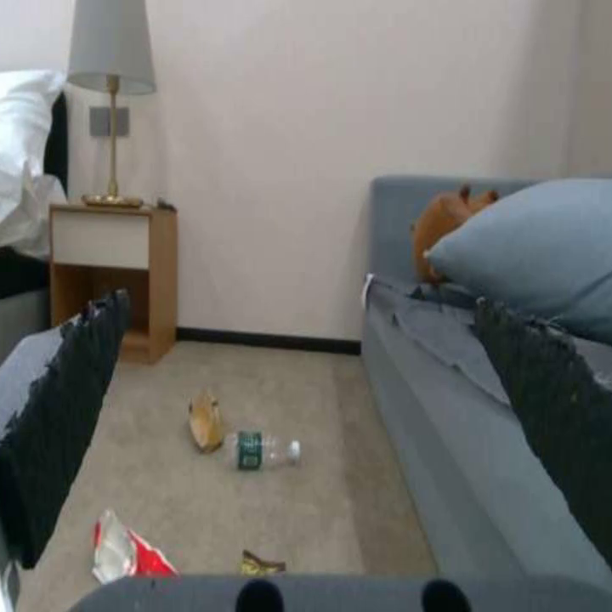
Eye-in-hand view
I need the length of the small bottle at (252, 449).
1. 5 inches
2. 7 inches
2
